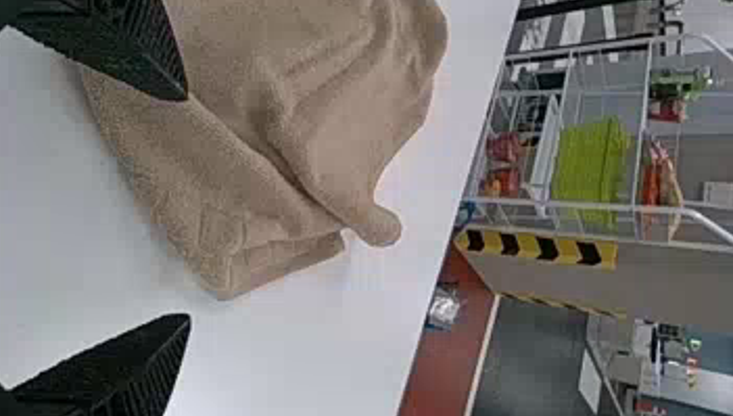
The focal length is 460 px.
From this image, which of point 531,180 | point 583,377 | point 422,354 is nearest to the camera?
point 531,180

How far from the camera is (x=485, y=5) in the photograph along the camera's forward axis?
2.231ft

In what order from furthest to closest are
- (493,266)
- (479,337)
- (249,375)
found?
(479,337) → (493,266) → (249,375)

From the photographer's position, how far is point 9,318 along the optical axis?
0.227m

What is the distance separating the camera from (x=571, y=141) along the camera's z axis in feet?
5.494

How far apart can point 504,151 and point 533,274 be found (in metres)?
1.020

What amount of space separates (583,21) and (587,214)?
165.49 inches

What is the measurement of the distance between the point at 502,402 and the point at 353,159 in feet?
11.289

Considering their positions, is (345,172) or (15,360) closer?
(15,360)

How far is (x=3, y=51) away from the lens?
0.714 ft

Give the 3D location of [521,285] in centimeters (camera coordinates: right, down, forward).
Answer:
(91.6, 45.8, 268.7)

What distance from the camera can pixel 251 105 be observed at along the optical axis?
0.309 meters

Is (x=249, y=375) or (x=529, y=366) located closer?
(x=249, y=375)

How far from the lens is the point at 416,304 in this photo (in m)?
0.566

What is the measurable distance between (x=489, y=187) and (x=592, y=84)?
35.69 inches

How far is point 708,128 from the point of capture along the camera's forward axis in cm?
210.5

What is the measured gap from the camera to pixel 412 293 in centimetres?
55.5

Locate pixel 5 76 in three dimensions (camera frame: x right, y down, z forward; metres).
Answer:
(-0.177, -0.064, 0.219)

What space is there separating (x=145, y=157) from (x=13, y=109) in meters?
0.066

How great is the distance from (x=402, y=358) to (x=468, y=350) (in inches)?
94.79

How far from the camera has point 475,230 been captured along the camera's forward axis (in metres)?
2.449

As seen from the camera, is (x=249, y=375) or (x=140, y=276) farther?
(x=249, y=375)

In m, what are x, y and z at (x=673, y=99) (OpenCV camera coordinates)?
(1.131, -0.401, 1.654)
